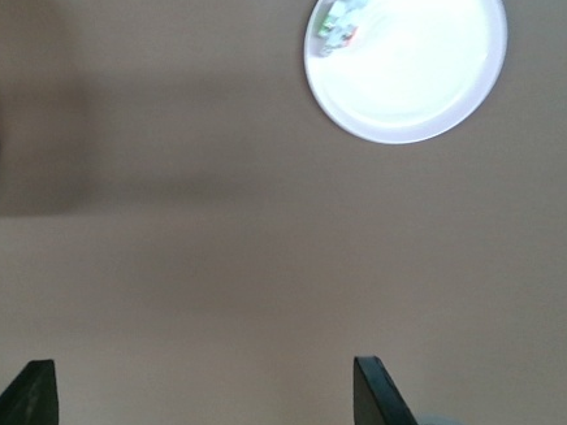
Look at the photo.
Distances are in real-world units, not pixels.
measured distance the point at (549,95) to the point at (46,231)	56.5 centimeters
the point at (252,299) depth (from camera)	59.9 centimeters
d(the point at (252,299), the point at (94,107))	28.4 centimeters
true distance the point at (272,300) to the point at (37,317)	30.2 centimeters
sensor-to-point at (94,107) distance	52.6 centimeters
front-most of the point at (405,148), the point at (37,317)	The point at (405,148)
